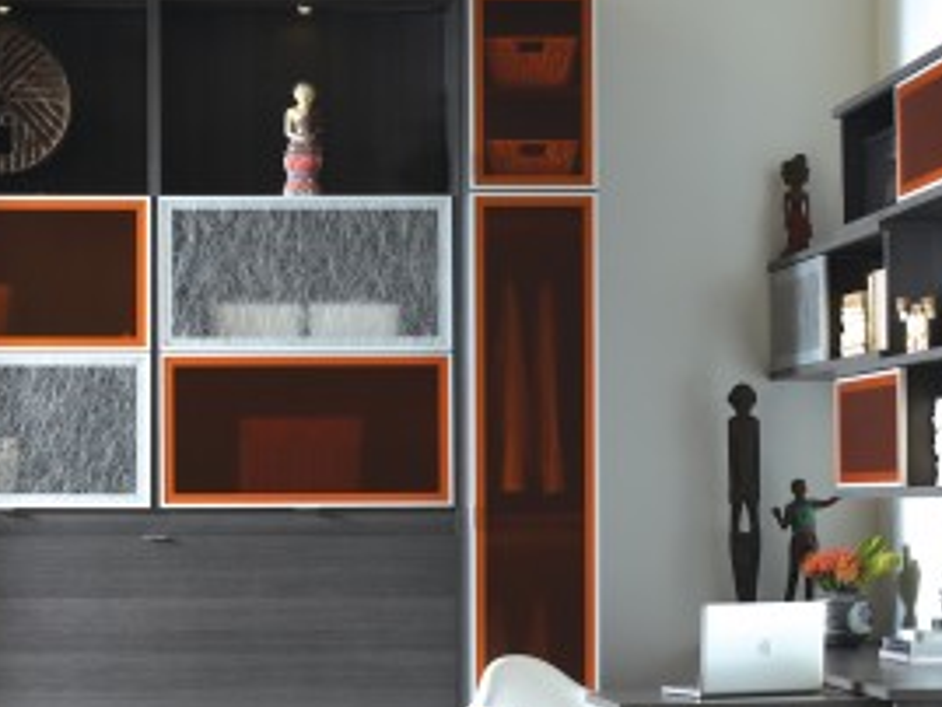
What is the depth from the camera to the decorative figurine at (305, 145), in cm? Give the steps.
Opposite edges: (303, 80), (303, 196)
Physical size parallel to the image plane ≈ 36.8 cm
Size in pixels = 196 − 80 = 116 px
Focal length ≈ 2180 px
Depth = focal length × physical size ÷ size in pixels = 2180 × 36.8 ÷ 116 = 691.6 cm
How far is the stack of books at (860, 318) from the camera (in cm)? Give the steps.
Opposite edges: (873, 269), (873, 354)
Physical size parallel to the image plane ≈ 24.9 cm
Size in pixels = 354 − 269 = 85 px
Depth = focal length × physical size ÷ size in pixels = 2180 × 24.9 ÷ 85 = 638.6 cm
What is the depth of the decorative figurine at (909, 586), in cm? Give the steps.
Opposite edges: (909, 546), (902, 627)
Physical size parallel to the image plane ≈ 26.3 cm
Size in pixels = √((909 − 902)² + (627 − 546)²) = 81 px
Depth = focal length × physical size ÷ size in pixels = 2180 × 26.3 ÷ 81 = 707.8 cm
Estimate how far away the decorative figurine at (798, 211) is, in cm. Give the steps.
Opposite edges: (794, 154), (797, 252)
Physical size parallel to the image plane ≈ 32.6 cm
Size in pixels = √((797 − 794)² + (252 − 154)²) = 98 px
Depth = focal length × physical size ÷ size in pixels = 2180 × 32.6 ÷ 98 = 725.2 cm
